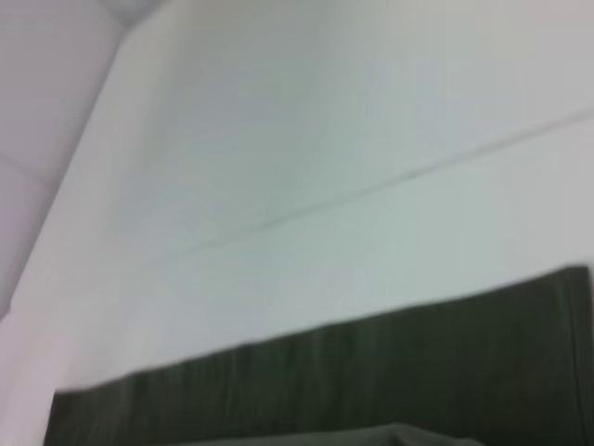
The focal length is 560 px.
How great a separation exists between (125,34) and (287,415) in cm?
98.3

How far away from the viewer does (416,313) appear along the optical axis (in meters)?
0.34

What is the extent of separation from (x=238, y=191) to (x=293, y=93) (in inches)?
4.65

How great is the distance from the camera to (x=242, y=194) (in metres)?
0.55

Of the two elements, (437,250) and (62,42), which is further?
(62,42)

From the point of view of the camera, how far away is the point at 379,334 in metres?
0.36

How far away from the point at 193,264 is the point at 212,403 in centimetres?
15.9

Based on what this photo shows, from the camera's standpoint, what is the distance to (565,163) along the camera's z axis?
326 millimetres

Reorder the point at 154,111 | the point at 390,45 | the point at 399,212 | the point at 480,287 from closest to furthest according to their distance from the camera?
the point at 480,287 → the point at 399,212 → the point at 390,45 → the point at 154,111

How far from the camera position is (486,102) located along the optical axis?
0.39 m

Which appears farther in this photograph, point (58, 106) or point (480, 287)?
point (58, 106)

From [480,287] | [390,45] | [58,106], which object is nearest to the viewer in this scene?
[480,287]

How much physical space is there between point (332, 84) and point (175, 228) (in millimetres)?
229

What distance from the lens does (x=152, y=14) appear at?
43.07 inches

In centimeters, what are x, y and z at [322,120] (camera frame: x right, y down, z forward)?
(1.8, -9.7, 52.0)

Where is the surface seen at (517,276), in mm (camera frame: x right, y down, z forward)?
(118, 28, 311)

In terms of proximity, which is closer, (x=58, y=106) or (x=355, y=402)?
(x=355, y=402)

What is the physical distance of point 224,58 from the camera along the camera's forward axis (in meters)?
0.75

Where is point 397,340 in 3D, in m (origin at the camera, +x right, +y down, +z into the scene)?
(0.058, 0.071, 0.344)

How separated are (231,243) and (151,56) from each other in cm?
57.3

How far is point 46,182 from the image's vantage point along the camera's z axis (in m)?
0.96

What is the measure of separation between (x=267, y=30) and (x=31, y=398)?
1.690ft

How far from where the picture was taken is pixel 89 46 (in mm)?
1075
